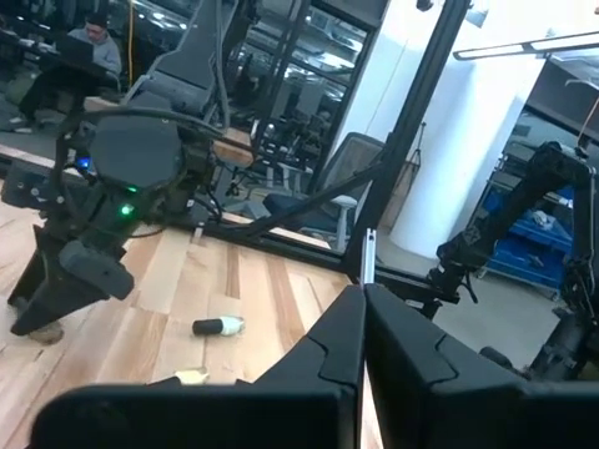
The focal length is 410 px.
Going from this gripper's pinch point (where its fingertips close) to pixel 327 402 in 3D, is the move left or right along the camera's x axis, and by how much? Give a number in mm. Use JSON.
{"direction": "left", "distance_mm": 16}

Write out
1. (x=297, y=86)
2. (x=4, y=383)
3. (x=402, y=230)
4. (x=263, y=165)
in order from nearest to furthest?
(x=4, y=383)
(x=263, y=165)
(x=297, y=86)
(x=402, y=230)

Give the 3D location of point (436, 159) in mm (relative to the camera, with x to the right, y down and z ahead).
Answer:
(1318, -632, 3806)

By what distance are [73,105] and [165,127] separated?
3.90 m

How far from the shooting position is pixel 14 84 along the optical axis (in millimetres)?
3669

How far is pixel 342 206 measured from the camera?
7.760 ft

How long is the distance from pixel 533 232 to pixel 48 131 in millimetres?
4756

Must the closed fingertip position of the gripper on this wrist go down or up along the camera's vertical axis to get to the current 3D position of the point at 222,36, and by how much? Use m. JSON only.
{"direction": "up", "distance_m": 0.239}

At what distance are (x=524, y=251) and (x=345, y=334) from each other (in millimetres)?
4723

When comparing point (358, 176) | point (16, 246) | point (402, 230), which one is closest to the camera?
point (16, 246)

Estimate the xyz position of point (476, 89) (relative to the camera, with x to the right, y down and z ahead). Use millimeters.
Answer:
(1638, -1257, 3628)

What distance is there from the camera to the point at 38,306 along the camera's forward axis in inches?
14.23

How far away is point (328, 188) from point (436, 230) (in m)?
3.31

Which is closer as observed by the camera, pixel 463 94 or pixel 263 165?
pixel 263 165

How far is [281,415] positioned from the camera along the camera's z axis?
0.04m

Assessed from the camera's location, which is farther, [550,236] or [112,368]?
[550,236]

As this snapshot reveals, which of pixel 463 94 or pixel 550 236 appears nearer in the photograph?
pixel 463 94

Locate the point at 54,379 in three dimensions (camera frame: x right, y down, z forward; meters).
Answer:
(-0.201, 0.128, 0.344)

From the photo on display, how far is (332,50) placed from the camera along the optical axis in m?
3.54

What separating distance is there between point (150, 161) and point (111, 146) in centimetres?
3.0

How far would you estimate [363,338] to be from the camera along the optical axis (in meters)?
0.08

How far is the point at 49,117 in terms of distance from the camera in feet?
12.04

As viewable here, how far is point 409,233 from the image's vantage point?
392.9 centimetres

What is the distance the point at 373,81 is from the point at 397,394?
3771 millimetres

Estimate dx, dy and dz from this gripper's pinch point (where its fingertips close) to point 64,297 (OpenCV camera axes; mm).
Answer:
(-222, 43, 256)

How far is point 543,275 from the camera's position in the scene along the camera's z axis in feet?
13.72

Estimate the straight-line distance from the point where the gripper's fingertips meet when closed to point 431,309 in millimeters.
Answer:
818
